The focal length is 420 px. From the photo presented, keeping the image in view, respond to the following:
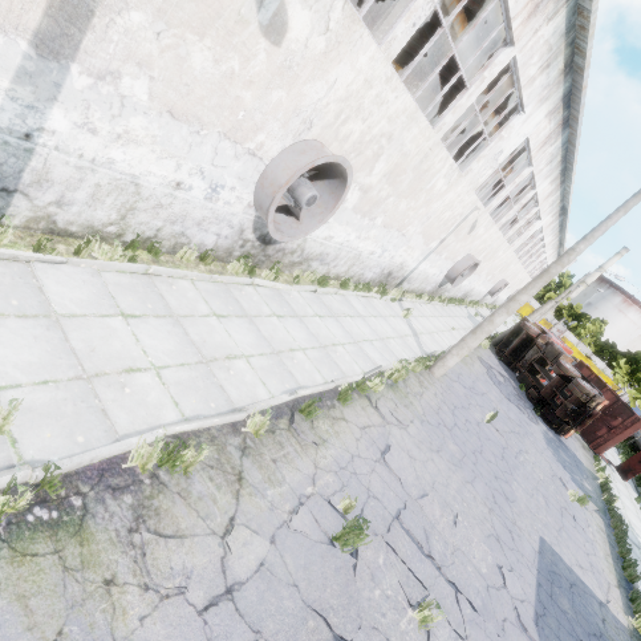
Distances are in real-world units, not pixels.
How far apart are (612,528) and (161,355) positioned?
17.9 metres

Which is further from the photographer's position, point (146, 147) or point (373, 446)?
point (373, 446)

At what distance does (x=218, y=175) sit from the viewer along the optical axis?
7.64 meters

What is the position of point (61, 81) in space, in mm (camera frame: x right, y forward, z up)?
(-3084, 4893, 2846)

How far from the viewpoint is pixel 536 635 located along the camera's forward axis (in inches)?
299

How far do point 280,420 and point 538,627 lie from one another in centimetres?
607

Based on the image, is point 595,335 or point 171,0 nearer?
point 171,0

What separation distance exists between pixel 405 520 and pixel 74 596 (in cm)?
525

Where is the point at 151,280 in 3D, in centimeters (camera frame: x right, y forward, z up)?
(-297, 736, 71)

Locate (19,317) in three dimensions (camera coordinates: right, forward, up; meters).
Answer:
(-3.60, 4.95, 0.04)

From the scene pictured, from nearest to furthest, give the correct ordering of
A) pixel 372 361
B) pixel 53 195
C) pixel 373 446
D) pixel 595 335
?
pixel 53 195 → pixel 373 446 → pixel 372 361 → pixel 595 335

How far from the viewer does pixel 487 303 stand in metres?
46.3

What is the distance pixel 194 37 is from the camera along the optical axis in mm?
5485

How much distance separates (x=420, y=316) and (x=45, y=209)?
1674 cm

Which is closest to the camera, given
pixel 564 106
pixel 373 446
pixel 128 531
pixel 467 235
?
pixel 128 531

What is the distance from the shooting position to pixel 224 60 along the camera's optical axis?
600 centimetres

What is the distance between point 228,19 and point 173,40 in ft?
2.75

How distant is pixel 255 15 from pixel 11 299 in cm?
496

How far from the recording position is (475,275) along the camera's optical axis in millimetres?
30580

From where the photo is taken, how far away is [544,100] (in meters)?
14.4

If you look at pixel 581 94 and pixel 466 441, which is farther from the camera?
pixel 581 94

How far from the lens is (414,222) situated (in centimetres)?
1543

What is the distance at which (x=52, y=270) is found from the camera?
580 centimetres
